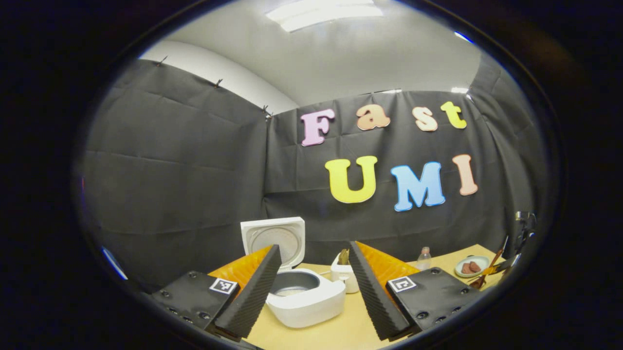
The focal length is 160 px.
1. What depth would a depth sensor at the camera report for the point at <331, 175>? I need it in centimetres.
108.5
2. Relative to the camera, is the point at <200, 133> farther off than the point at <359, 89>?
no
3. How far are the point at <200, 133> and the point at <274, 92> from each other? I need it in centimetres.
277.8
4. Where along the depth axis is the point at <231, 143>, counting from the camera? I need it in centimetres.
107.3
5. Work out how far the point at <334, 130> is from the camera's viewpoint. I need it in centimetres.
117.4
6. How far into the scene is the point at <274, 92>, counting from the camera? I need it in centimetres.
290.8
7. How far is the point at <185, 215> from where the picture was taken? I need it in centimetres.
63.9
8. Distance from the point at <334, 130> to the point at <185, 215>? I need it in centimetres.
123.8
